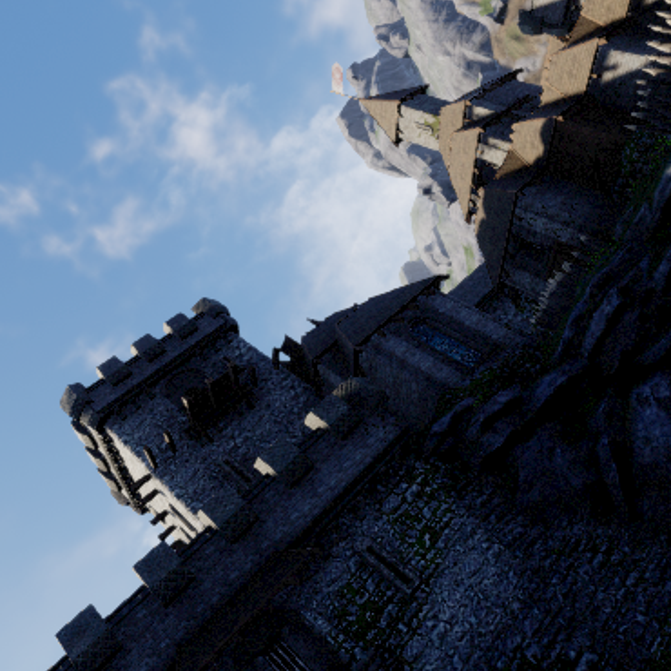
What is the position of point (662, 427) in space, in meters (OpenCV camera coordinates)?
(11.03, 3.08, 20.33)

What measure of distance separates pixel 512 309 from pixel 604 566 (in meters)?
30.0

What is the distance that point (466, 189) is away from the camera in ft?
135

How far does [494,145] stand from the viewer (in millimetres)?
38059

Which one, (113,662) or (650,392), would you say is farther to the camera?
(650,392)

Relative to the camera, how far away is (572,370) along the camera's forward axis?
23.5 m

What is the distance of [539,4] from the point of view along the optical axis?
45.3m

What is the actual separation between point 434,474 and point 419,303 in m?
10.0

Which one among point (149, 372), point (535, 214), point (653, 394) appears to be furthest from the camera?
point (149, 372)

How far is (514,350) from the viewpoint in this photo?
1084 inches

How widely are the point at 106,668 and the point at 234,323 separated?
73.7ft

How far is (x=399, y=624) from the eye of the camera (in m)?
19.6

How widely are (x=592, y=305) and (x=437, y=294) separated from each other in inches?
329

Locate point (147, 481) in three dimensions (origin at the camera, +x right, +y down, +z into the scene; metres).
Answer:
(-10.06, 7.74, 30.61)

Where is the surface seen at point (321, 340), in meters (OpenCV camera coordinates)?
(-0.87, 0.23, 33.48)

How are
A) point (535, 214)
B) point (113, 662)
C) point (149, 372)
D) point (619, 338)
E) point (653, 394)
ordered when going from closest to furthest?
1. point (113, 662)
2. point (653, 394)
3. point (619, 338)
4. point (535, 214)
5. point (149, 372)

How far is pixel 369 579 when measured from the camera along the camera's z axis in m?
20.7

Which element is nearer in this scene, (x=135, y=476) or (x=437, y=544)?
(x=437, y=544)

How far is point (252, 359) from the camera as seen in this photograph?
35836 mm

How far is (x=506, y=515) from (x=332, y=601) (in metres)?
7.15

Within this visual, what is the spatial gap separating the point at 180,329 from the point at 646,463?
26.5m

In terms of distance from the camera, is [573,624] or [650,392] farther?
[650,392]

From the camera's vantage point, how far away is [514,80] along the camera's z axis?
43856 mm
